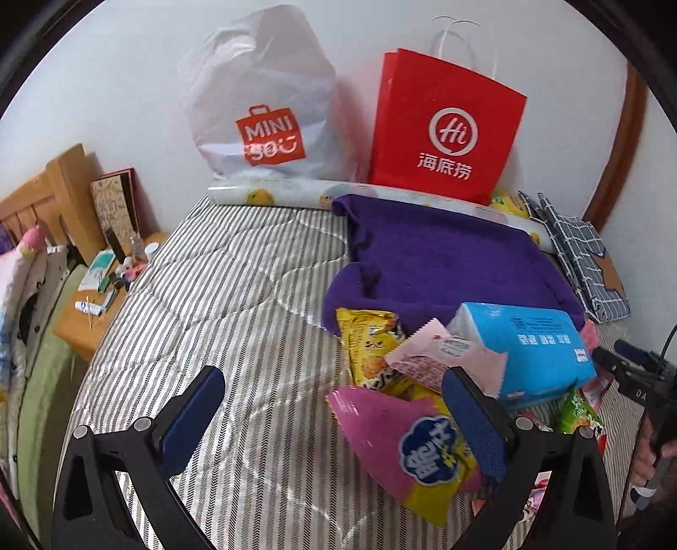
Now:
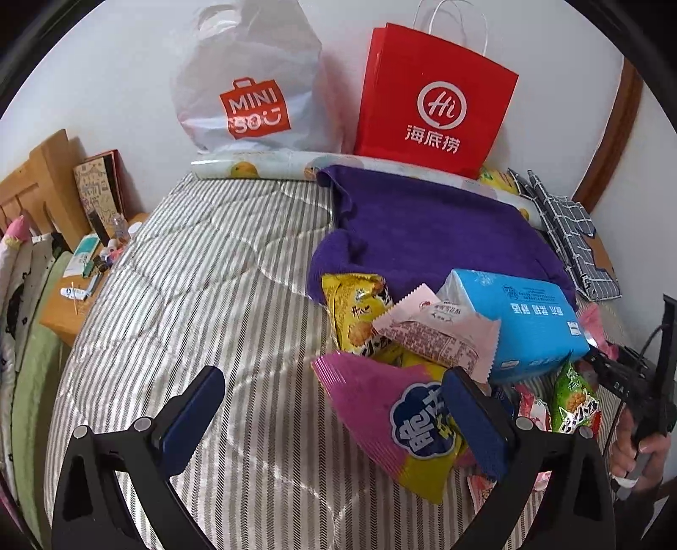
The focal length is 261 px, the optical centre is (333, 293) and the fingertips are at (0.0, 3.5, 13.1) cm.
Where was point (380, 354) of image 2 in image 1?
[391, 386]
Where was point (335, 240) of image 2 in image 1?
[350, 274]
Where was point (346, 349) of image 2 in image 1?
[359, 380]
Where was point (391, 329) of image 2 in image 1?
[402, 363]
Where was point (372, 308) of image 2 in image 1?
[385, 342]
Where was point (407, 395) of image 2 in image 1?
[415, 427]
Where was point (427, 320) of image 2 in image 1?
[437, 355]
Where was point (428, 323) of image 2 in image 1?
[438, 358]
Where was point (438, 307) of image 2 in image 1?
[448, 342]
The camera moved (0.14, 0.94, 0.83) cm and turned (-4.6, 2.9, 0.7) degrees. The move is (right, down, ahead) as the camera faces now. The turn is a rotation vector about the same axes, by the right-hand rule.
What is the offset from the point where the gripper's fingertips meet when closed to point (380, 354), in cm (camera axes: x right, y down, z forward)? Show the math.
Same point in image 1: (391, 386)
Lens distortion: small
With the camera's turn undone = (391, 386) rotated by (4.6, -2.9, -0.7) degrees = (377, 362)
Parallax in y = 362 - 354 = 8 px, too small to triangulate
Estimated depth ≈ 17.6 cm
Right of the camera = (x - centre x) · depth / focal length = (380 - 333) · 17.6 / 261 = 3.2 cm
Down from the camera = (y - centre y) · depth / focal length = (354 - 293) · 17.6 / 261 = 4.1 cm
Offset = (right, down, depth) - fingertips = (3.2, 4.1, 17.6) - (0.0, 3.5, 13.1) = (3.2, 0.6, 4.5) cm
If I closed now, would that point be between the fingertips? no
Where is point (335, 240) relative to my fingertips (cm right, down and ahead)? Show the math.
Same point in image 1: (350, 274)
Lens distortion: small
With the camera's turn undone = (350, 274) rotated by (4.6, -2.9, -0.7) degrees = (336, 253)
Parallax in y = 253 - 240 = 13 px
Pixels from centre = 253 - 293 = -40 px
Depth = (focal length · move down - pixels from centre · move ahead) / parallax = (261 · 0.94 - (-40) · 0.83) / 13 = (245.34 - (-33.2)) / 13 = 278.54 / 13 = 21.4 cm
Right of the camera = (x - centre x) · depth / focal length = (335 - 333) · 21.4 / 261 = 0.2 cm
Down from the camera = (y - centre y) · depth / focal length = (240 - 293) · 21.4 / 261 = -4.3 cm
Offset = (right, down, depth) - fingertips = (0.2, -4.3, 21.4) - (0.0, 3.5, 13.1) = (0.2, -7.8, 8.3) cm
If I closed now, would that point be between the fingertips? no
